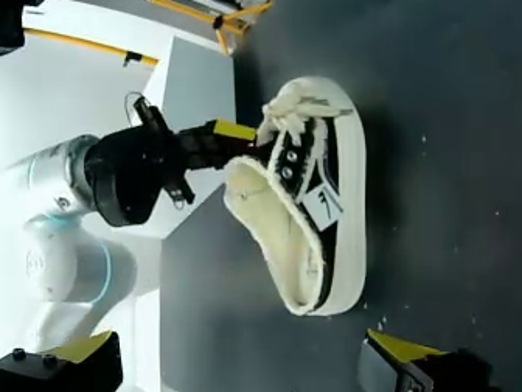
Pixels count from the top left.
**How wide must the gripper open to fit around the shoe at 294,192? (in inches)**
about 5 inches

